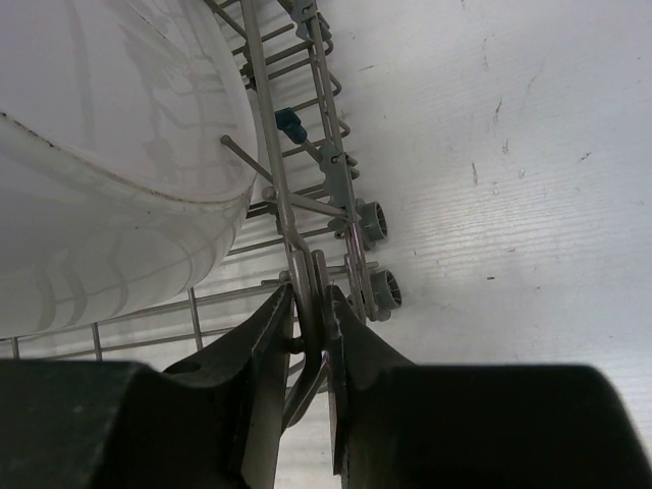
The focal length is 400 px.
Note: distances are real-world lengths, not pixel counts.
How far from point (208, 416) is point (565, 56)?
0.29 metres

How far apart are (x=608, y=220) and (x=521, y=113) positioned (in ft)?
0.28

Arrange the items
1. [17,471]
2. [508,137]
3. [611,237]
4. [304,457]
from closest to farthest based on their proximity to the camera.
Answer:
[17,471] < [611,237] < [508,137] < [304,457]

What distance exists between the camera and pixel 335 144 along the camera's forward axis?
0.712ft

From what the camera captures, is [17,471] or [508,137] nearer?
[17,471]

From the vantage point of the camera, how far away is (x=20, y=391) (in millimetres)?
33

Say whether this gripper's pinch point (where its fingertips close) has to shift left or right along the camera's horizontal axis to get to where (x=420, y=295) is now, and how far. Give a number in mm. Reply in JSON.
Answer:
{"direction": "right", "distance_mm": 71}

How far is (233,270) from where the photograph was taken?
0.33 metres

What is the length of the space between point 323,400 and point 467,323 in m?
0.12

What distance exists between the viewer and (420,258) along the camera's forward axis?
0.905 ft

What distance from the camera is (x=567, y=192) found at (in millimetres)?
244

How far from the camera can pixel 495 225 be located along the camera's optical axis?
0.26 metres

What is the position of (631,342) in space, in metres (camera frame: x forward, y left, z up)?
(0.230, -0.177, -0.054)

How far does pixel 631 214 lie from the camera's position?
0.23 m

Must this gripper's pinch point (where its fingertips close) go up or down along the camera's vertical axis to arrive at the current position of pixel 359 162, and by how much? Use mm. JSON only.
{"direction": "up", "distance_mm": 81}

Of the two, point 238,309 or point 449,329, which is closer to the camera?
point 449,329

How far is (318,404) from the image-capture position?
30.0 cm

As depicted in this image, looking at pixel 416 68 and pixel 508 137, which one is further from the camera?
pixel 416 68

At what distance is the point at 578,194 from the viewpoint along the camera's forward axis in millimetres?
242

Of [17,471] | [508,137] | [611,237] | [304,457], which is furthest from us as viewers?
[304,457]

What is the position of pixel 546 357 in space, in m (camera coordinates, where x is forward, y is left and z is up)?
(0.245, -0.137, -0.066)

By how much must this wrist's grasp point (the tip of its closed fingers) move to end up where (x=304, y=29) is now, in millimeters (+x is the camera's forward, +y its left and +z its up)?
(78, 7, 144)

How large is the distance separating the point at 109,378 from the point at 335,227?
0.18 meters

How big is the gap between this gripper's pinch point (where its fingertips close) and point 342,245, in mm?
148

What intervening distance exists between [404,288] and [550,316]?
0.09 meters

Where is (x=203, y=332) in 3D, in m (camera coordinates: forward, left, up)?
(0.343, 0.106, -0.071)

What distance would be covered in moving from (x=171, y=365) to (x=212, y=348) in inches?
0.50
